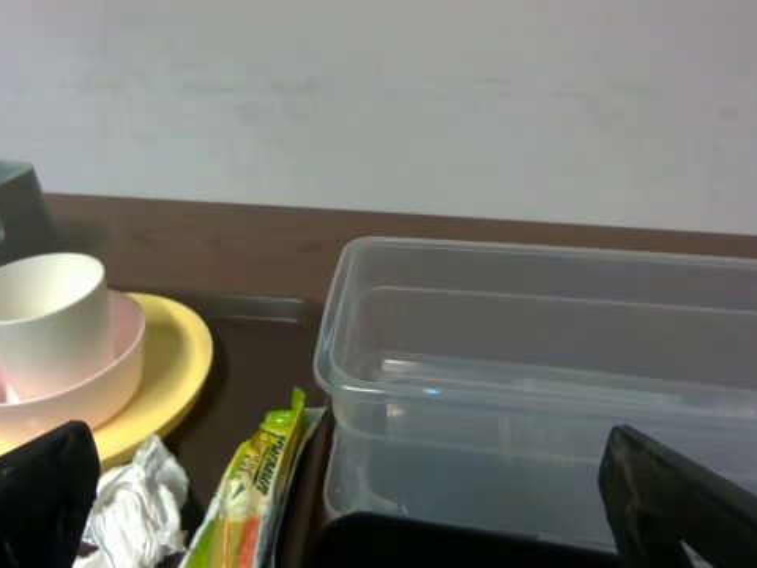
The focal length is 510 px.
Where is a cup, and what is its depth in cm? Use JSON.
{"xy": [51, 322], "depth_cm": 27.2}
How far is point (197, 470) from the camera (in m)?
0.293
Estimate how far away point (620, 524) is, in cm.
8.9
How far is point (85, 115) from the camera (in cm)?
61.5
